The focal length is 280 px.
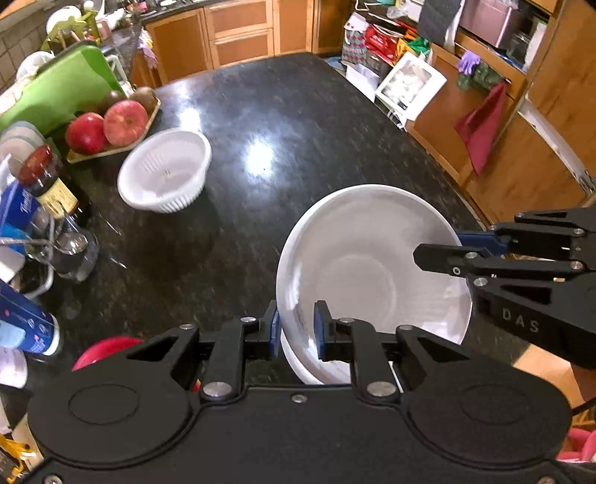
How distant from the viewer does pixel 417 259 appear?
0.166 m

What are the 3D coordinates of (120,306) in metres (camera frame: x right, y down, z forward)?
(-0.213, 0.076, 0.272)

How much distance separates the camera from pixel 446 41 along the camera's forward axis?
1048mm

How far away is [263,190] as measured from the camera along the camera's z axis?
1.158ft

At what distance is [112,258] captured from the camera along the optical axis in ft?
0.984

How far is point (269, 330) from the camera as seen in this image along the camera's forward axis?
111 mm

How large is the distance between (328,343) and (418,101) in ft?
5.254

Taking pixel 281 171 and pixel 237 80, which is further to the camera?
pixel 237 80

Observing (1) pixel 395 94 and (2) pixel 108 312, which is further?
(1) pixel 395 94

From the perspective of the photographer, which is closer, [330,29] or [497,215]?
[497,215]

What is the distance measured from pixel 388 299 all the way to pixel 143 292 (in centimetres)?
26.3

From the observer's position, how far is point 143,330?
0.262 m

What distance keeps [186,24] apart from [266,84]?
203.7 cm

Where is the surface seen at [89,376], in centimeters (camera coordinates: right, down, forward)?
(-5.7, 3.6, 5.2)

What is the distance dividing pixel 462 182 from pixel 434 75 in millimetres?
685

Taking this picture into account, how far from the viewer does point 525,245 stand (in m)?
0.137

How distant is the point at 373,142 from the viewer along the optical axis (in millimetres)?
403

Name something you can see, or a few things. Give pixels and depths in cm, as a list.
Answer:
- large white bowl [373,257]: 19.2 cm
- white colander bowl [166,175]: 35.5 cm
- dark counter [261,123]: 41.9 cm
